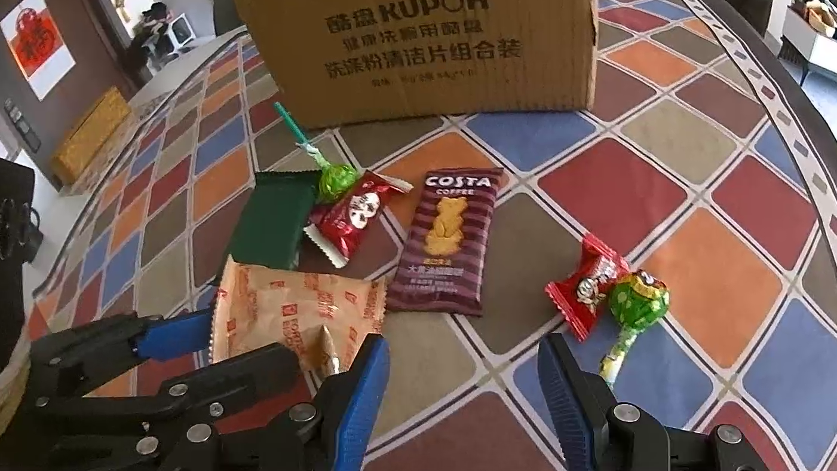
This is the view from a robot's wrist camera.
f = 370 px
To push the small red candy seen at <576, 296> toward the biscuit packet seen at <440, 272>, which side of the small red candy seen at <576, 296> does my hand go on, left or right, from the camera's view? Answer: Right.
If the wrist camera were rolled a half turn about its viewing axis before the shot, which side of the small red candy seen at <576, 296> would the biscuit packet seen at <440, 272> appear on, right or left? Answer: Right.
